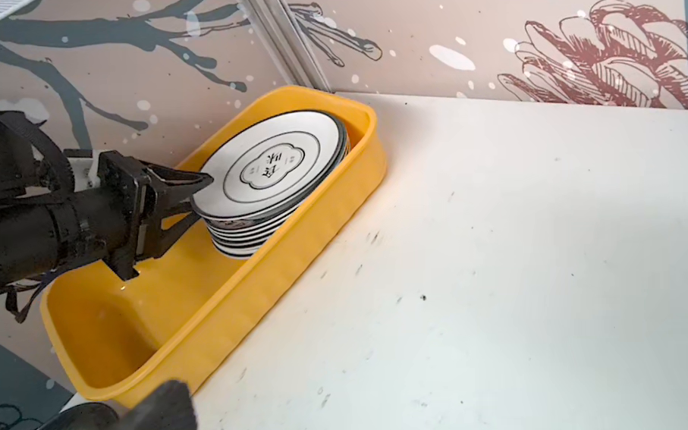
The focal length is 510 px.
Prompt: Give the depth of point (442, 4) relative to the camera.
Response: Point (442, 4) sits about 56.8 centimeters away.

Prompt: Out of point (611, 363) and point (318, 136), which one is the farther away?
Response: Probably point (318, 136).

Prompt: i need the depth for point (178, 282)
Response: I'd say 65.8 centimeters.

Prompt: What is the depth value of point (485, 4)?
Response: Looks like 53.0 centimeters.

